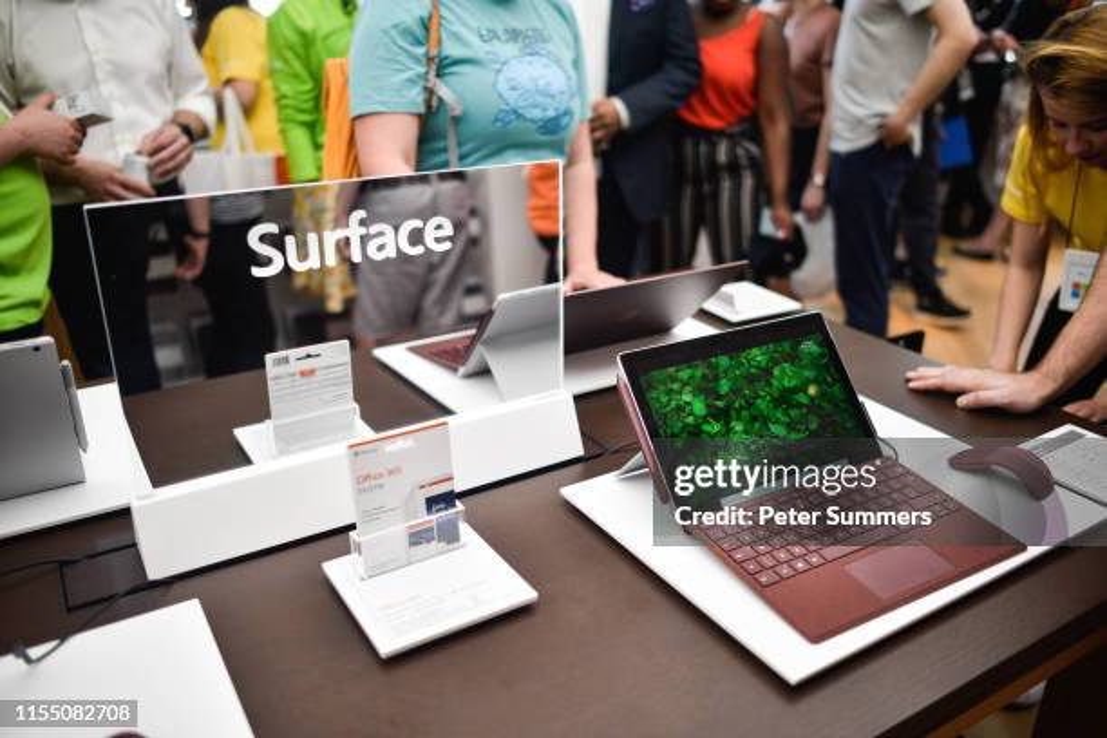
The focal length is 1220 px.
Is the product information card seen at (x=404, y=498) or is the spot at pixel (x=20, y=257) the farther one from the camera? It's the spot at pixel (x=20, y=257).
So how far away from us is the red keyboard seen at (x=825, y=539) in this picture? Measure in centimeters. Depth: 140.6 centimeters.
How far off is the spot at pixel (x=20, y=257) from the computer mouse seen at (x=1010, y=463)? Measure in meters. roughly 1.594 meters
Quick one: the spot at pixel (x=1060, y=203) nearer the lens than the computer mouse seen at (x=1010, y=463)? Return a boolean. false
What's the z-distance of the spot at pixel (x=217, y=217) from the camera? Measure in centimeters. The depth is 143.6 centimeters.
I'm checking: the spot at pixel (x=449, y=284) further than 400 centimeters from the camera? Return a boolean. false
